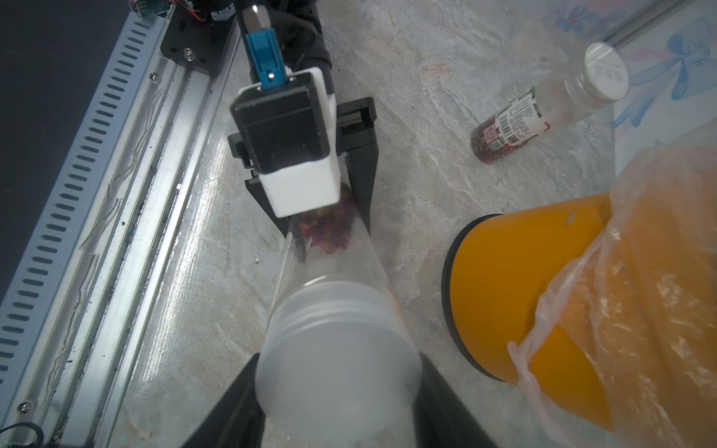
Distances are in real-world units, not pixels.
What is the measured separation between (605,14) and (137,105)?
87.1cm

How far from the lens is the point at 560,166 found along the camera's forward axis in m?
0.466

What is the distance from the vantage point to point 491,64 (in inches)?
18.06

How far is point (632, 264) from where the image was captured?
6.27 inches

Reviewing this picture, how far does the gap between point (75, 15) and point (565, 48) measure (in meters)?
0.815

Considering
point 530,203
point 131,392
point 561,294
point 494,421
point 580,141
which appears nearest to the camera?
point 561,294

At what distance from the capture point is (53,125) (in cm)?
28.4

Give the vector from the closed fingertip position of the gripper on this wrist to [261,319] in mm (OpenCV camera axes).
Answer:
(-102, 59, 216)

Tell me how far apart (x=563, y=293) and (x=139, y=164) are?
0.443 metres

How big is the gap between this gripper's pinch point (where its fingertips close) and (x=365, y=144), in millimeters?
133

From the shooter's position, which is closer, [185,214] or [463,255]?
[185,214]

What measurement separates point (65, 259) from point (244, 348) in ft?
0.693

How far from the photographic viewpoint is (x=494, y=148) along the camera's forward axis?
38.7 centimetres

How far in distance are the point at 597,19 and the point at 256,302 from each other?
847mm

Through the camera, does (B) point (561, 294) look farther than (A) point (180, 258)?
No

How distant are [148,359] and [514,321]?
0.391 metres

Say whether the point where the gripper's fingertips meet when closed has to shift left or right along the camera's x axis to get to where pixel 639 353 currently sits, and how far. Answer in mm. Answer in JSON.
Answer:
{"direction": "right", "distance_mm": 179}

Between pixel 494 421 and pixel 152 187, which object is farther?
pixel 494 421

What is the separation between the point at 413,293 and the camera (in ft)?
1.190

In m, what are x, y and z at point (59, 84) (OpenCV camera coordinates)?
(-0.329, -0.151, 0.290)

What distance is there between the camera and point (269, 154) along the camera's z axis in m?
0.101

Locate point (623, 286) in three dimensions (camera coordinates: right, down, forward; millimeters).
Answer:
(182, 38, 163)

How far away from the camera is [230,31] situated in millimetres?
340

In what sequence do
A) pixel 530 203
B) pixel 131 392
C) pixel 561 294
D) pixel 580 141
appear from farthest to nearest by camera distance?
1. pixel 580 141
2. pixel 530 203
3. pixel 131 392
4. pixel 561 294

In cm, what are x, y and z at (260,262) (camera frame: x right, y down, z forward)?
(-10.5, 4.5, 31.9)

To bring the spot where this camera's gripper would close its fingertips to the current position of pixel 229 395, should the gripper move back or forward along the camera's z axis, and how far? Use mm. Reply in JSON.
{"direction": "back", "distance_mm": 23}

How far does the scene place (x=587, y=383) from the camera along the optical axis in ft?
0.639
